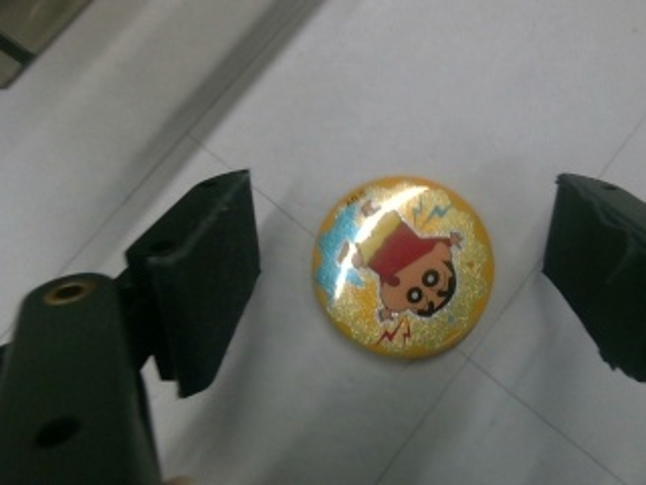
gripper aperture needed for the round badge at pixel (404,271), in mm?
43 mm.

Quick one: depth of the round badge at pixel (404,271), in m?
0.104 m.

